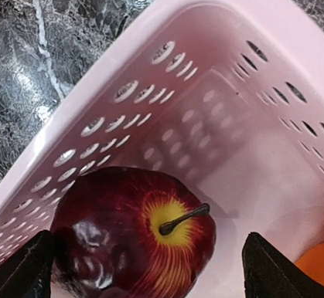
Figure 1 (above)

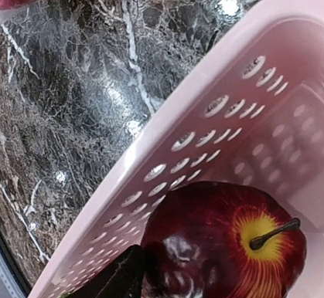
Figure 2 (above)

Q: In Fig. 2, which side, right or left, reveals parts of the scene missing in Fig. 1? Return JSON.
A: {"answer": "left"}
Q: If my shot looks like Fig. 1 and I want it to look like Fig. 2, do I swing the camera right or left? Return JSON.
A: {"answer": "left"}
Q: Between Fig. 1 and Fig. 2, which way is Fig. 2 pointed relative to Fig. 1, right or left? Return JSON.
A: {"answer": "left"}
